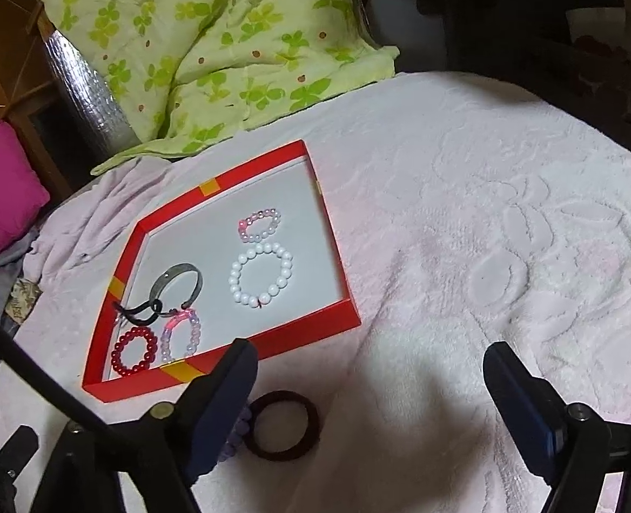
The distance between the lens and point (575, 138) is 27.5 cm.
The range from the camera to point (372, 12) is 78.3 cm.
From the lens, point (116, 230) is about 58.1 cm away.
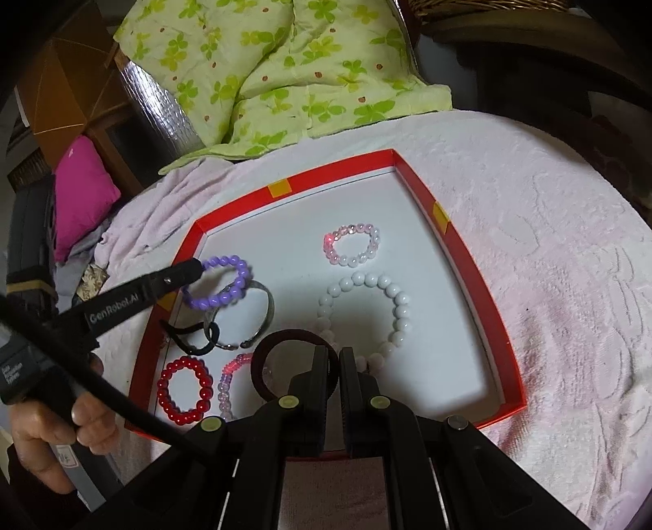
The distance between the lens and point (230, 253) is 25.5 cm.
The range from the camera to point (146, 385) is 16.5 cm.
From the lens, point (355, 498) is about 9.6 cm away.
